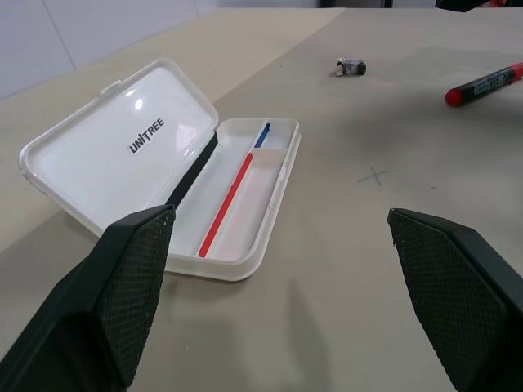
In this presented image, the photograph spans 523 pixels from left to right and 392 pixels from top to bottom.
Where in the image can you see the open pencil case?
(214, 194)

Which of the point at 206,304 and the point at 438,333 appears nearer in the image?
the point at 438,333

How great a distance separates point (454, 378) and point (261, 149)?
0.816 feet

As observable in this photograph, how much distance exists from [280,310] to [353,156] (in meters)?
0.169

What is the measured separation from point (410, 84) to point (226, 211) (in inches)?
11.88

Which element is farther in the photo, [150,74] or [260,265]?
[150,74]

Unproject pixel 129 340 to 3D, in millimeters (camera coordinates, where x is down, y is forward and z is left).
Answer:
(30, 68, 28)

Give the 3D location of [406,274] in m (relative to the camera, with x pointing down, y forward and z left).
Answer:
(0.023, 0.094, -0.043)

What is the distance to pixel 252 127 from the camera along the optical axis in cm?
34.5

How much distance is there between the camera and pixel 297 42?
1.961ft

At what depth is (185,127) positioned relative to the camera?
0.945 feet

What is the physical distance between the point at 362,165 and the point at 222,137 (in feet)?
0.473

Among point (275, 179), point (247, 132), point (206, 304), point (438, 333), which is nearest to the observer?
point (438, 333)

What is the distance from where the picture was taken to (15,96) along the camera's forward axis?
1.829ft

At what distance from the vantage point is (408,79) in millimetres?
411

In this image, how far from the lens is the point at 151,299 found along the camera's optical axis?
81 millimetres

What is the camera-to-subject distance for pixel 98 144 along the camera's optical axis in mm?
222

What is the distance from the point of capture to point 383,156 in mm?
294
